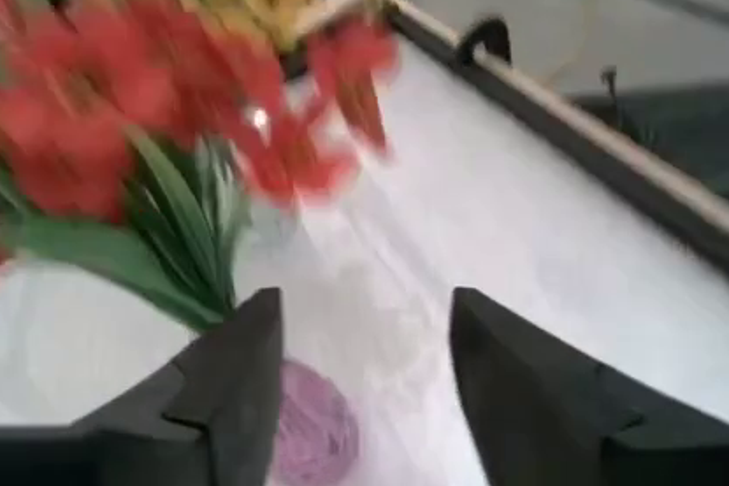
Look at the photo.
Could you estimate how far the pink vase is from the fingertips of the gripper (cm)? Approx. 25.8 cm
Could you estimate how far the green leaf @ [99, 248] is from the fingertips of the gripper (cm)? Approx. 10.6 cm
